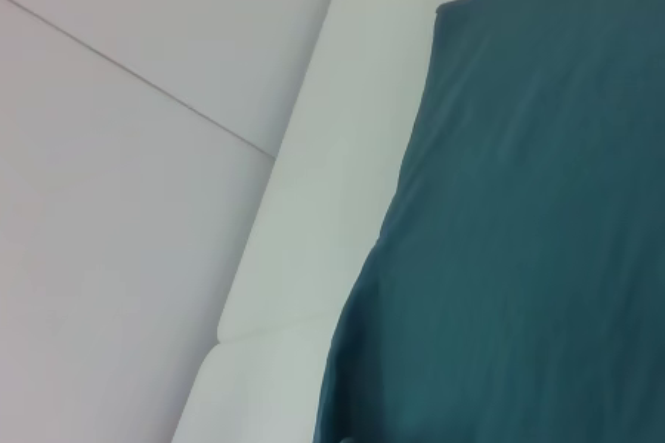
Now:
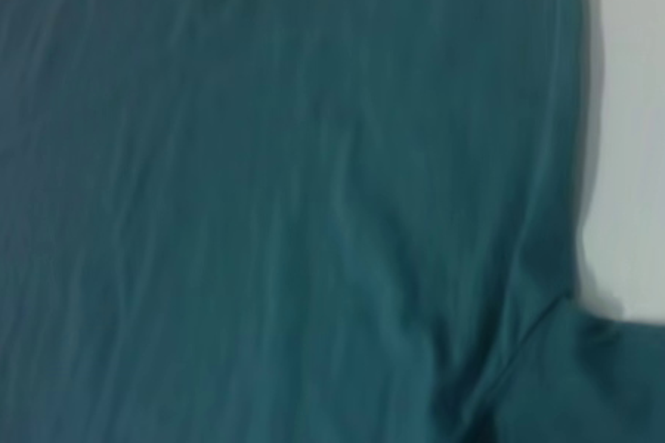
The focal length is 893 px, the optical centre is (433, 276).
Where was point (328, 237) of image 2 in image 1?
out of view
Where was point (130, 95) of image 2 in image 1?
[619, 191]
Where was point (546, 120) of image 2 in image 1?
out of view
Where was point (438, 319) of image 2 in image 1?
out of view
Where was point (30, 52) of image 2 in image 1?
[500, 132]
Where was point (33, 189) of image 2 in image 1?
[504, 268]
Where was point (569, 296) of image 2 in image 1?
out of view
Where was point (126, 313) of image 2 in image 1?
[617, 419]
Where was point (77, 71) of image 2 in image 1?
[555, 158]
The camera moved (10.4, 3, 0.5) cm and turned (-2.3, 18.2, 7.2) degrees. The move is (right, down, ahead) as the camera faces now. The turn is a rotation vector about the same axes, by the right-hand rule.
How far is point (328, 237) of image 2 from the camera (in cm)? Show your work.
Same point in image 1: out of view, so can't triangulate
Estimated depth ≈ 36.1 cm
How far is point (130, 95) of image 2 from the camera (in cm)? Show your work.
Same point in image 1: (619, 191)
Lens distortion: small
Corrected for the turn = (619, 191) rotated by (2.3, -18.2, -7.2) degrees = (319, 151)
Shift in x = 319 - 130 = 189 px
Pixels from centre = 319 - 433 = -114 px
Depth = (focal length × move right - pixels from centre × move ahead) / shift = (893 × 10.4 - (-114) × 0.5) / 189 = (9287.2 - (-57)) / 189 = 9344.2 / 189 = 49.4 cm
